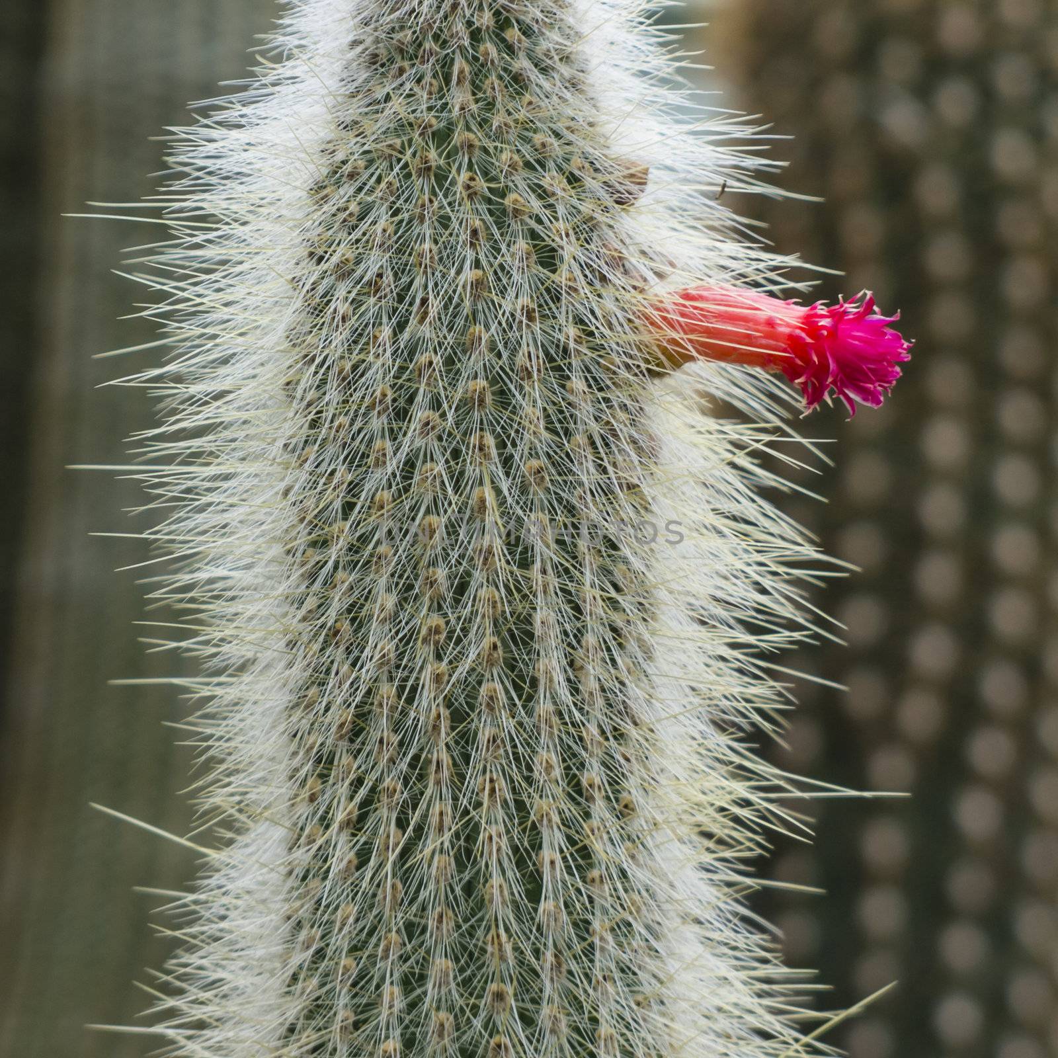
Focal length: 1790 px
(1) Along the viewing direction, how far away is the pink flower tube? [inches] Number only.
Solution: 12.3
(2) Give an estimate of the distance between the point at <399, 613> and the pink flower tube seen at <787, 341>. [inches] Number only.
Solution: 3.3
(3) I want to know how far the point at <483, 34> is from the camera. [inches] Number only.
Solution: 12.5
